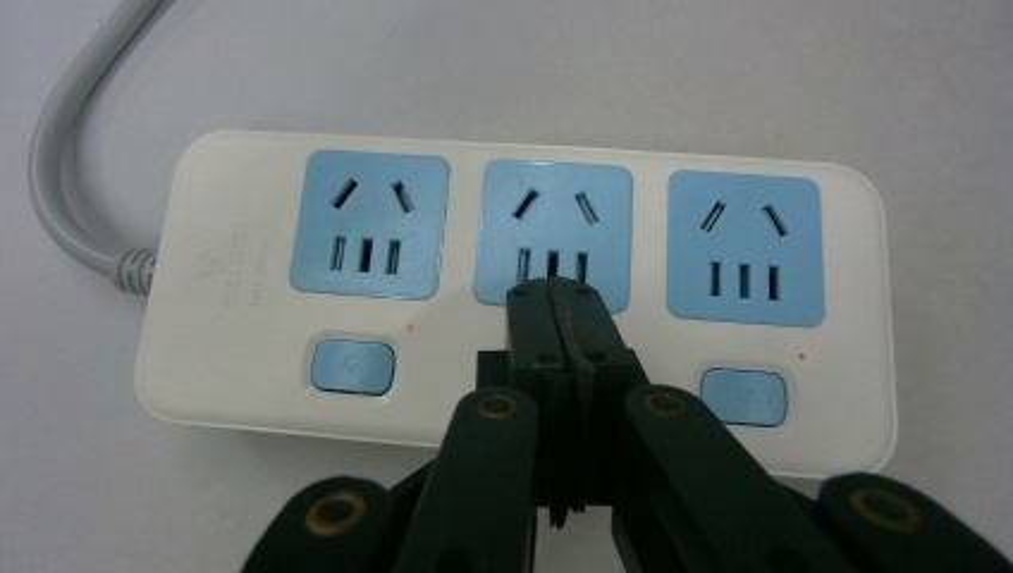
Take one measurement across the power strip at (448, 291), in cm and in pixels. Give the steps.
Real size ≈ 16.4 cm
Edges: (159, 269), (890, 326)
Apparent size = √((890 - 159)² + (326 - 269)²) = 733 px
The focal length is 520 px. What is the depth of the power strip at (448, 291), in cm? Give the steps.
Depth = focal length · real size / apparent size = 520 · 16.4 / 733 = 11.6 cm
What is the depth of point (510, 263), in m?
0.12
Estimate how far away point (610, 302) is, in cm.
11.4
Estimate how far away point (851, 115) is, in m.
0.15
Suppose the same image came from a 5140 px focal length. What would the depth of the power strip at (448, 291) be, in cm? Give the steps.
Depth = focal length · real size / apparent size = 5140 · 16.4 / 733 = 115.0 cm
